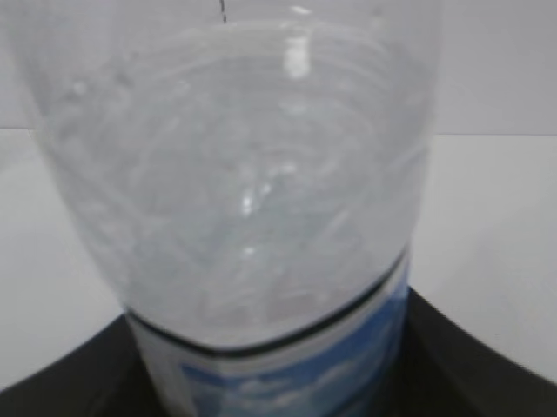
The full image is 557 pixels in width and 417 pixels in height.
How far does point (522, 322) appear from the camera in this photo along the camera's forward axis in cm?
26.8

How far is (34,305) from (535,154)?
0.456 metres

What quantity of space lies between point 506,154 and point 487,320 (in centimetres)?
21.6

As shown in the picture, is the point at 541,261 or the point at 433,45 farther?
the point at 433,45

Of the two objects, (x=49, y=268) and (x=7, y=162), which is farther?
(x=7, y=162)

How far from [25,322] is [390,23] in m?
0.386

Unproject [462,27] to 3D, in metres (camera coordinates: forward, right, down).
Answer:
(0.401, 0.169, -0.155)

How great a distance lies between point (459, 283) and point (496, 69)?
235 mm

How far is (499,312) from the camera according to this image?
0.904ft

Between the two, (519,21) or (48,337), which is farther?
(519,21)

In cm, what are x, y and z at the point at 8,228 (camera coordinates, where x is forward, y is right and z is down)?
(38.3, -24.2, 3.1)

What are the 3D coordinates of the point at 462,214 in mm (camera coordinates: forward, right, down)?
(359, 152, 18)

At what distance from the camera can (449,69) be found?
1.391 ft

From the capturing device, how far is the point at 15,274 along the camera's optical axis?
0.333m

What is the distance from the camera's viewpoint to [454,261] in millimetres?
316

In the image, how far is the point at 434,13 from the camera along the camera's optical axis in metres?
0.398

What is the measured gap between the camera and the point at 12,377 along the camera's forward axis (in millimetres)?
259

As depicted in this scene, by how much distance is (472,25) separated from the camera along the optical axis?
0.399m

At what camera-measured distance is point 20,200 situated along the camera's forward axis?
0.418 m

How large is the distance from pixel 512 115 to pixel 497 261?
0.652 feet

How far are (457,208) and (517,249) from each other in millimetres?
60
